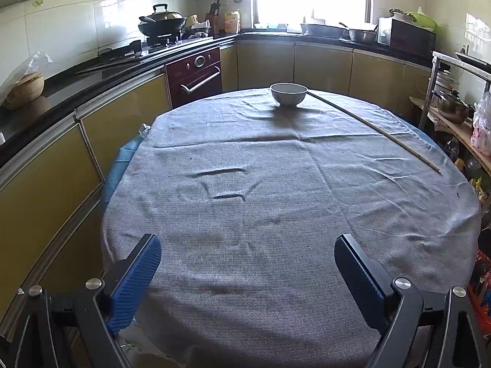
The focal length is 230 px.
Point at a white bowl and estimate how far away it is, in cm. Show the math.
Position in the image: (288, 94)
Edge pixels: (271, 94), (305, 96)
Size in pixels = √((305 − 271)² + (96 − 94)²) = 34 px
Actual size ≈ 10.2 cm
Depth = focal length × actual size ÷ size in pixels = 230 × 10.2 ÷ 34 = 69.0 cm
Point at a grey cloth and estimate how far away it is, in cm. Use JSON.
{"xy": [246, 215], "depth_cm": 34.0}
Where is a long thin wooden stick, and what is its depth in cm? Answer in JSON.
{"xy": [376, 129], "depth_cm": 56.5}
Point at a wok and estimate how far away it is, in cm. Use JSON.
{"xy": [161, 22], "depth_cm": 99.3}
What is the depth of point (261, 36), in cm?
144.8
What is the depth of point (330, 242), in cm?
29.3
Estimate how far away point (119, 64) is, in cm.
68.3
